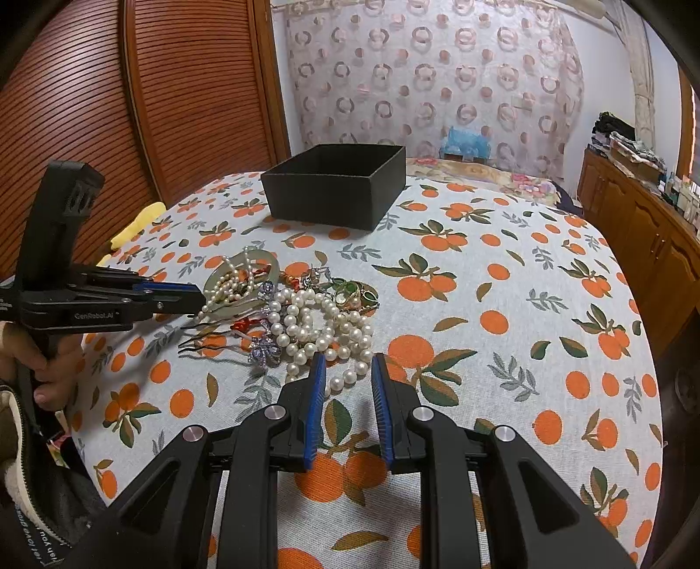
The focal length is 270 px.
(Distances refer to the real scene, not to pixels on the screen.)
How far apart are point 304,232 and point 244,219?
99 mm

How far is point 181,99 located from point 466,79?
1.805 metres

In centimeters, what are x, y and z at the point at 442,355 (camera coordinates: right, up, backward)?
(5.6, -3.6, -15.3)

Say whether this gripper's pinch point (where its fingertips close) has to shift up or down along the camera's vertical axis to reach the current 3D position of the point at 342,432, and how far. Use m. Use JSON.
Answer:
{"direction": "down", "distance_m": 0.034}

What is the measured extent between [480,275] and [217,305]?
215mm

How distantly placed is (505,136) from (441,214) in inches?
76.04

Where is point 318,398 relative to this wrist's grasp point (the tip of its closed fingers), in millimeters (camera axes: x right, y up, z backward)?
(-12, -1, 37)

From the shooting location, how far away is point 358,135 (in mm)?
1941

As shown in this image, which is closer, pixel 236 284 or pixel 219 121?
pixel 236 284

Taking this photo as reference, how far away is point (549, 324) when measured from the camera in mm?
155

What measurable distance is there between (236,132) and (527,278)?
1.291 m

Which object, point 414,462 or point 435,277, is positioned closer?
point 414,462

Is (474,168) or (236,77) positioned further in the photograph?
(474,168)

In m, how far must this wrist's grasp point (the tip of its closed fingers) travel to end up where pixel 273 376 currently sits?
0.054

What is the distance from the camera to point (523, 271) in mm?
197

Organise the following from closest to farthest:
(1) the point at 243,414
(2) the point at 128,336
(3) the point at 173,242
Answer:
(1) the point at 243,414
(2) the point at 128,336
(3) the point at 173,242

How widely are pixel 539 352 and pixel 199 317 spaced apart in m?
0.252

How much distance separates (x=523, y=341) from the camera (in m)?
0.150

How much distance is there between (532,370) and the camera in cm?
13.4

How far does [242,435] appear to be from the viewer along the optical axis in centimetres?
6.5

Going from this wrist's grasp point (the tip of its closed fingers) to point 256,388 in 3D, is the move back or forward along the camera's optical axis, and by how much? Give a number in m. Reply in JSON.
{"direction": "forward", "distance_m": 0.019}

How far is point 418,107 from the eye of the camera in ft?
5.304

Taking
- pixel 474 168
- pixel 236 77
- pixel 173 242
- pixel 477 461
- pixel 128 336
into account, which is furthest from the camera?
pixel 474 168

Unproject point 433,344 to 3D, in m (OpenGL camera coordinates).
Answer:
(0.053, -0.030, -0.159)

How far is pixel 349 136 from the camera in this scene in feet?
6.460

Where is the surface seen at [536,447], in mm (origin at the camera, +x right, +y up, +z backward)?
(100, -81, -101)

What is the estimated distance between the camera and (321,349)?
15.7 centimetres
